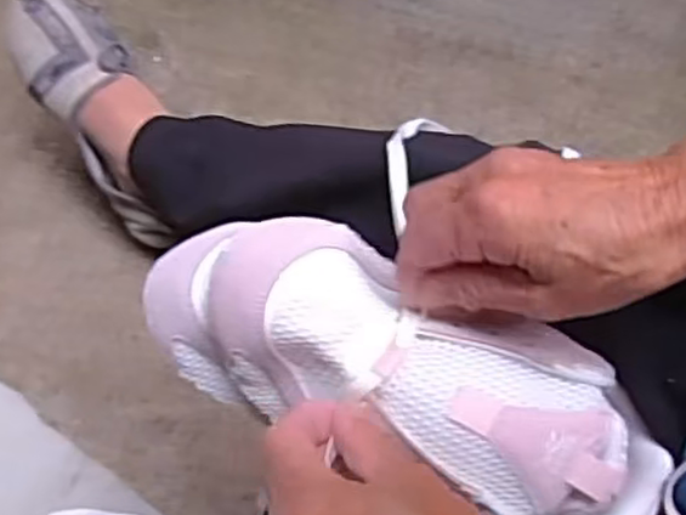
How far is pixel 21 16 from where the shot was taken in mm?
662

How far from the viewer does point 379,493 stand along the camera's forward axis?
29.1 cm

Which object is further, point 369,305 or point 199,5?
point 199,5

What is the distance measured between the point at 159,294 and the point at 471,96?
19.22 inches

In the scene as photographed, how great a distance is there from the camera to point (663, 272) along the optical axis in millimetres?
315

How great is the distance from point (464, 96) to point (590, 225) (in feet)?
1.720

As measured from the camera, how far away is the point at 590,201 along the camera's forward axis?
31.6 centimetres

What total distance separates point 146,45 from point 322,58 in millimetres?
170

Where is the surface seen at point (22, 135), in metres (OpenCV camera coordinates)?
(-0.299, -0.114, 0.813)

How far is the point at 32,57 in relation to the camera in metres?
0.673

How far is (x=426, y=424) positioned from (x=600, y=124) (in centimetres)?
52.9

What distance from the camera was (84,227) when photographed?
2.571 feet

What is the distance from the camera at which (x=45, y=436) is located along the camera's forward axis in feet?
2.383

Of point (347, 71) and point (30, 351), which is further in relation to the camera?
point (347, 71)

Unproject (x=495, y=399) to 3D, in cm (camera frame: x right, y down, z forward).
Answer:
(6.4, 5.9, 35.7)

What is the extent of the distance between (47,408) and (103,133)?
24.1 cm

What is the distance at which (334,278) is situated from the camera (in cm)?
37.3

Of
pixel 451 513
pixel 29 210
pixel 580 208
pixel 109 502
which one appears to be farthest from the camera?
pixel 29 210

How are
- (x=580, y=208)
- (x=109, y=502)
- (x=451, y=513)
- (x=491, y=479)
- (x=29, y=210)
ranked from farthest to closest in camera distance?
(x=29, y=210), (x=109, y=502), (x=491, y=479), (x=580, y=208), (x=451, y=513)

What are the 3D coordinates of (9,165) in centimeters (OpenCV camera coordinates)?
(-30.9, -8.5, 80.7)

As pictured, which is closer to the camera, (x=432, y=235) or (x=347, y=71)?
(x=432, y=235)

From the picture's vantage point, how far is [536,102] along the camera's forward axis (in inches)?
31.93
